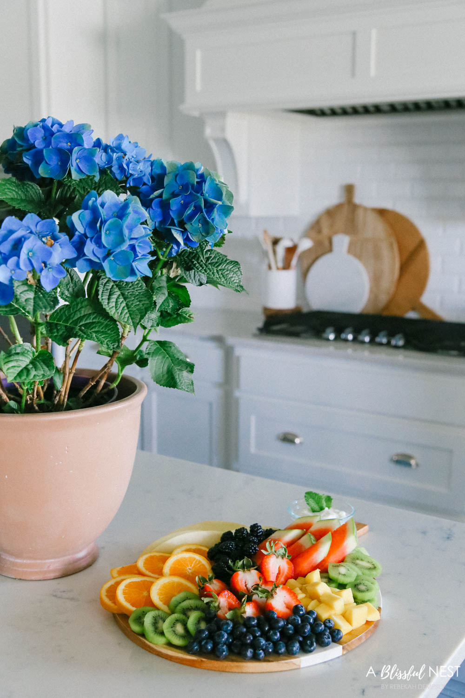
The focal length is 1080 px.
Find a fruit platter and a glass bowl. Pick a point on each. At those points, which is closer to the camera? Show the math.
Fruit platter: pixel (250, 593), depth ≈ 140.0 cm
Glass bowl: pixel (305, 511), depth ≈ 174.4 cm
Compare the depths: 140.0 < 174.4
Closer to the camera: fruit platter
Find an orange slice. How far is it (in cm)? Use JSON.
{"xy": [187, 566], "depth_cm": 149.3}
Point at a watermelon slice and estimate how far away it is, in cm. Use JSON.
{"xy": [340, 544], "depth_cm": 152.9}
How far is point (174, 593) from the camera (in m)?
1.436
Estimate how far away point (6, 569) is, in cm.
155.5
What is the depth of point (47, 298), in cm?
135.1
